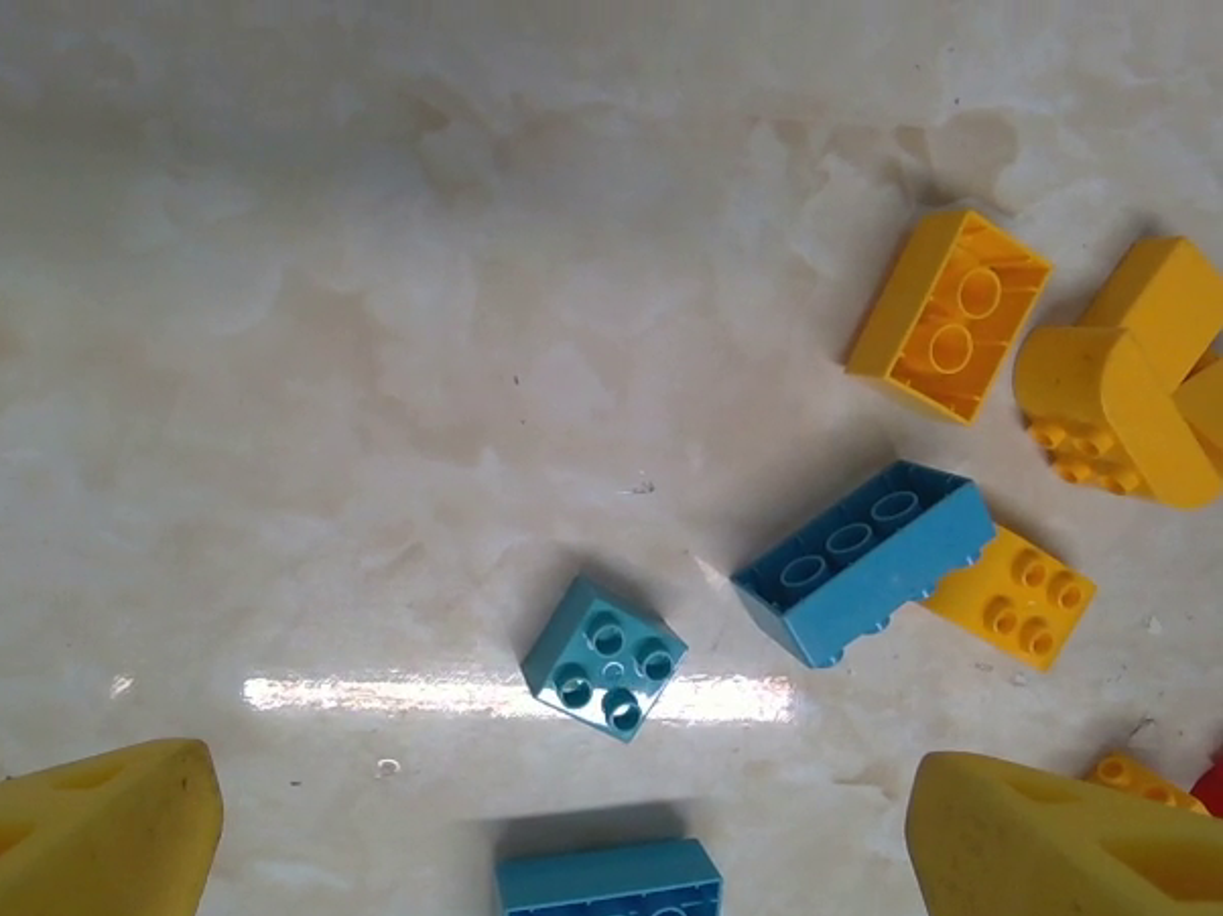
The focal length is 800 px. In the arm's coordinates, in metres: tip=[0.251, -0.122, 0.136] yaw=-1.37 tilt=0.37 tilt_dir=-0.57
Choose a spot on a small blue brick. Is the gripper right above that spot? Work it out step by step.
Small blue brick: at (606, 659)
Spot straight below the gripper: (442, 535)
Error right in the picture: about 0.039 m
Error up in the picture: about -0.030 m
Picture right, in the arm's axes = (cos(yaw), sin(yaw)) = (cos(-1.37), sin(-1.37)) = (0.199, -0.980)
Picture up, in the arm's axes = (-sin(yaw), cos(yaw)) = (0.980, 0.199)
Move = error right * picture right + error up * picture up = 0.039 * (0.199, -0.980) + (-0.030) * (0.980, 0.199) = (-0.022, -0.044) m
Goal = tip + move = (0.251, -0.122) + (-0.022, -0.044) = (0.229, -0.166) m
Distance to move = sqrt((-0.022)^2 + (-0.044)^2) = 0.049 m
Lined up (within 0.02 m)? 0.049 >= 0.02, so no
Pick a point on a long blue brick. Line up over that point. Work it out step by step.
Long blue brick: at (866, 561)
Spot straight below the gripper: (442, 535)
Error right in the picture: about 0.105 m
Error up in the picture: about -0.005 m
Picture right, in the arm's axes = (cos(yaw), sin(yaw)) = (cos(-1.37), sin(-1.37)) = (0.199, -0.980)
Picture up, in the arm's axes = (-sin(yaw), cos(yaw)) = (0.980, 0.199)
Move = error right * picture right + error up * picture up = 0.105 * (0.199, -0.980) + (-0.005) * (0.980, 0.199) = (0.016, -0.104) m
Goal = tip + move = (0.251, -0.122) + (0.016, -0.104) = (0.267, -0.226) m
Distance to move = sqrt(0.016^2 + (-0.104)^2) = 0.105 m
Lined up already (within 0.02 m)? 0.105 >= 0.02, so no
